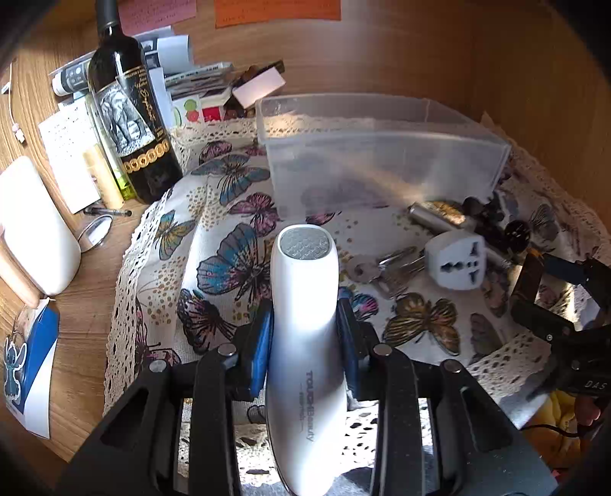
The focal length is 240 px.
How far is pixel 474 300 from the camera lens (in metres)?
0.131

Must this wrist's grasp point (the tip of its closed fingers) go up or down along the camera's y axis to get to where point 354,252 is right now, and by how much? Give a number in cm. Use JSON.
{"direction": "up", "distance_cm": 3.1}

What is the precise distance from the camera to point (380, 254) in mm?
164

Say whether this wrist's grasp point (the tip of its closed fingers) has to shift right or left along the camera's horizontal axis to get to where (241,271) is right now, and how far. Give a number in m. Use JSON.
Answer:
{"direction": "left", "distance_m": 0.044}

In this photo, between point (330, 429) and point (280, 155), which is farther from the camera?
point (280, 155)

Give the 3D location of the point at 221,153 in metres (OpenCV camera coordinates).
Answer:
(-0.109, -0.120, 0.273)

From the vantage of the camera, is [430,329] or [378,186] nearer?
[430,329]

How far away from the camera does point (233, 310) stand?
0.449 feet

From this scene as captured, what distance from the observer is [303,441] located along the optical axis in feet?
0.227

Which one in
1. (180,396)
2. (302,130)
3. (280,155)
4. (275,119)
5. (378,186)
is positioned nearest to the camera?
(180,396)

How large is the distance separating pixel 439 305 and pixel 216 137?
31.1 cm

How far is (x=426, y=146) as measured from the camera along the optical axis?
0.511 ft

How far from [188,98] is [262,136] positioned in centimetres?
18.1

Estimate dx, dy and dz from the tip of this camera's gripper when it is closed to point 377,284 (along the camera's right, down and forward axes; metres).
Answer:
(0.047, -0.010, 0.017)

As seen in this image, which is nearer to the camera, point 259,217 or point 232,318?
point 232,318

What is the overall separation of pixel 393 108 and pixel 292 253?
0.952ft

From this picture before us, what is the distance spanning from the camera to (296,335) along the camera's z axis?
0.310ft

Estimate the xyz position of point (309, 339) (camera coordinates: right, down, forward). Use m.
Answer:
(0.002, 0.039, 0.093)

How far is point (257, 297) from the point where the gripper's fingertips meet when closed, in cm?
3.3

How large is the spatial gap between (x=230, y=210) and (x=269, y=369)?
0.492 ft

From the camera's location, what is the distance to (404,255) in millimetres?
163

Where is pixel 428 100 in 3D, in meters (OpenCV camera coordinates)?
(0.181, -0.215, 0.261)

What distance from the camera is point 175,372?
6.6 centimetres

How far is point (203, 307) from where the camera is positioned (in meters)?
0.132

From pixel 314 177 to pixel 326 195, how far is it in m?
0.021

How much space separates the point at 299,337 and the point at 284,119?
289mm

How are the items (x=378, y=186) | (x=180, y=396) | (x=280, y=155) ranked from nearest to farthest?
(x=180, y=396) < (x=280, y=155) < (x=378, y=186)
